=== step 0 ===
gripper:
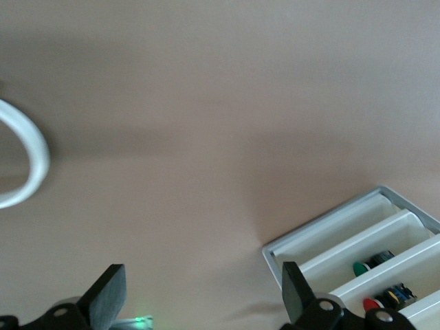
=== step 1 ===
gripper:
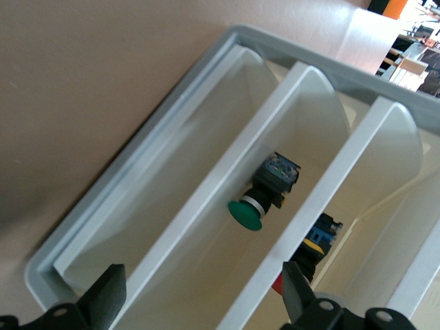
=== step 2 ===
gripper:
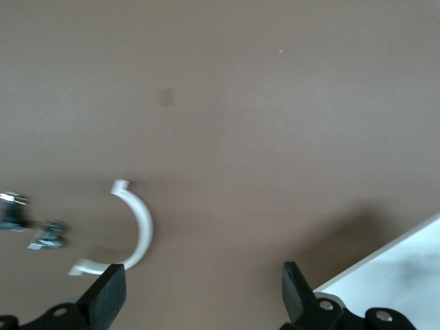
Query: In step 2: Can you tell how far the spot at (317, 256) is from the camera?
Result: Approximately 50.3 centimeters.
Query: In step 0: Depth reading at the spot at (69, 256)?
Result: Approximately 45.5 centimeters.
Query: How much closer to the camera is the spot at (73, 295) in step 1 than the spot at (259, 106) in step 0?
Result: 18.5 centimeters.
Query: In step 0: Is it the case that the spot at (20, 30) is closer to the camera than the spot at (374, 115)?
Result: Yes.
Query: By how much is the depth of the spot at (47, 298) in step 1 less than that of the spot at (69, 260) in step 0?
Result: 25.8 centimeters.
